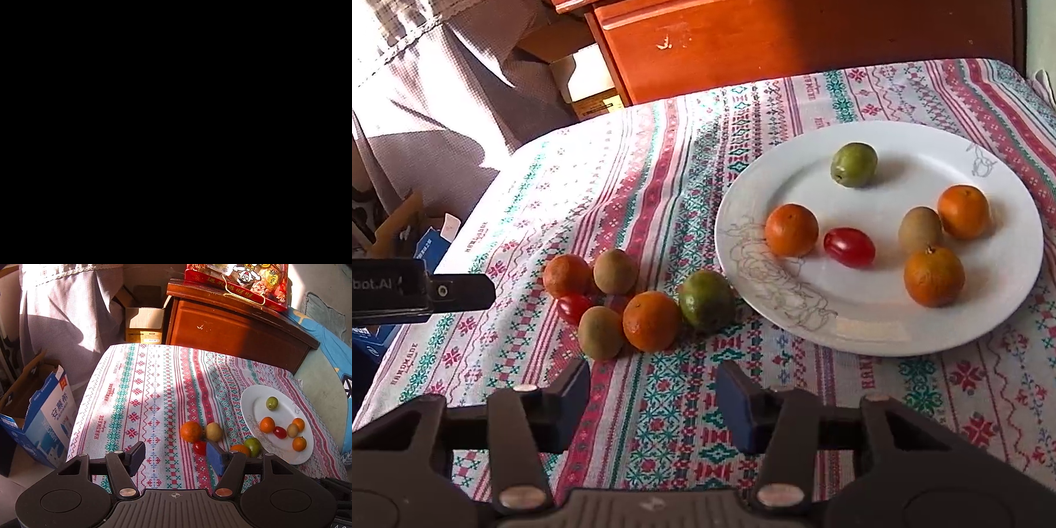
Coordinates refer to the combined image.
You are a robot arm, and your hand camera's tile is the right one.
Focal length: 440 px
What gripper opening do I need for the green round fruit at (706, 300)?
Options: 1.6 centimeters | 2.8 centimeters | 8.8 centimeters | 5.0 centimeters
2.8 centimeters

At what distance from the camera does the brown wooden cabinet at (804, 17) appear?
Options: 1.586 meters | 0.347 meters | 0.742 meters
0.347 meters

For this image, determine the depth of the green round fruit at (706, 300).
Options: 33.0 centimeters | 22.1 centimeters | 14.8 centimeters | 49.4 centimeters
22.1 centimeters

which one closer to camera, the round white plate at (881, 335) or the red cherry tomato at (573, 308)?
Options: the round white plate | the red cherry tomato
the round white plate

